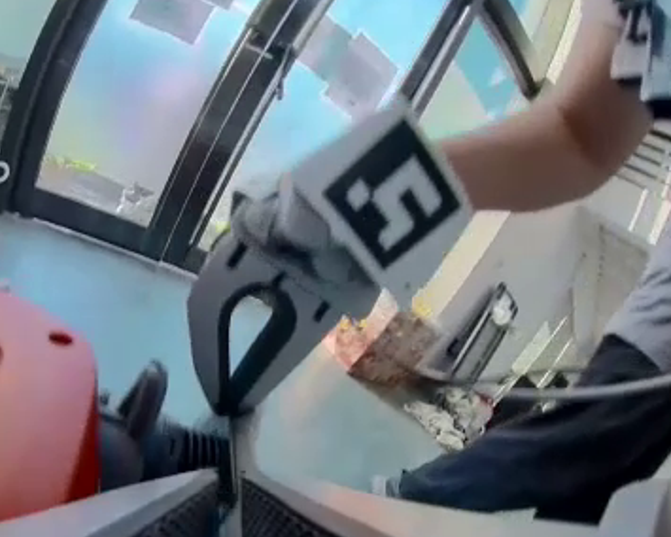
point (235, 157) vs point (401, 182), which is further away
Answer in JSON.
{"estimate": "point (235, 157)"}

Let me know the depth of point (171, 201). In centimetres, please. Answer in JSON.
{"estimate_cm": 119.2}

For this image, determine the depth of point (375, 121). In centimetres, please. Answer in JSON.
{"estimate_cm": 13.0}

From point (174, 142), how far is point (34, 248) (centimetres)? Answer in JSON.
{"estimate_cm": 75.3}

